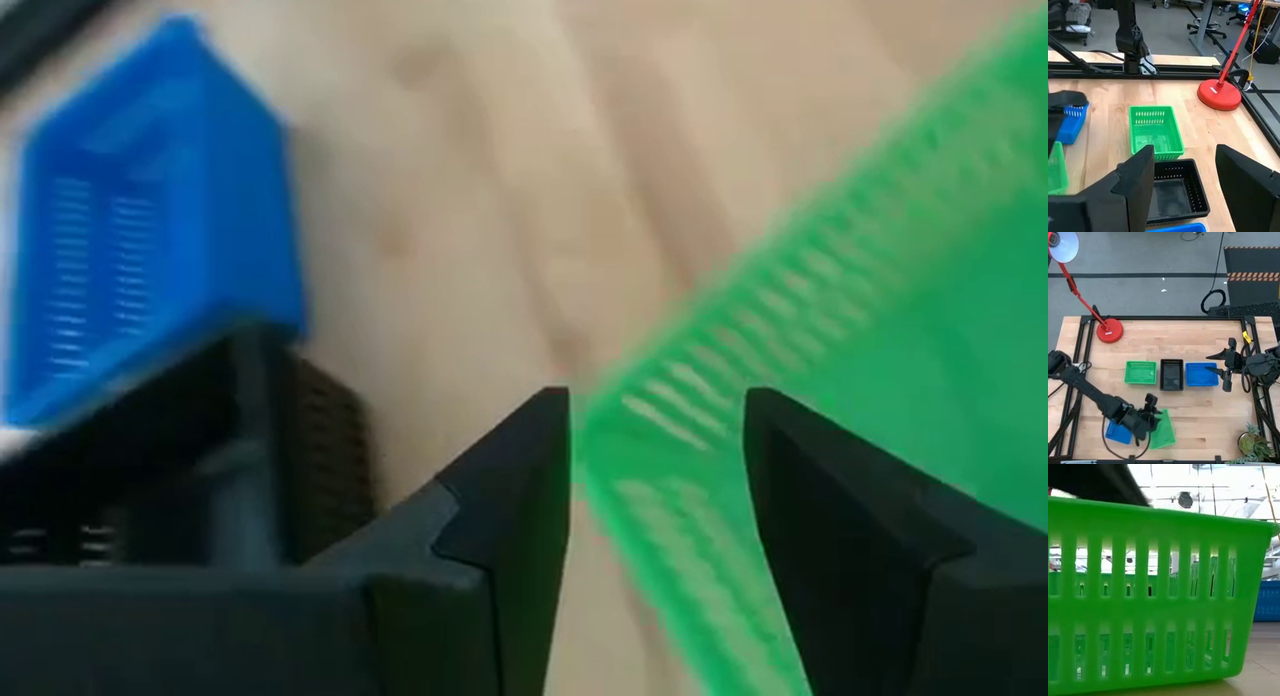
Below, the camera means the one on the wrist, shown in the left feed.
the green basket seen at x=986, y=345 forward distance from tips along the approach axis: 7.5 cm
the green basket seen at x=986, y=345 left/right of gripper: Right
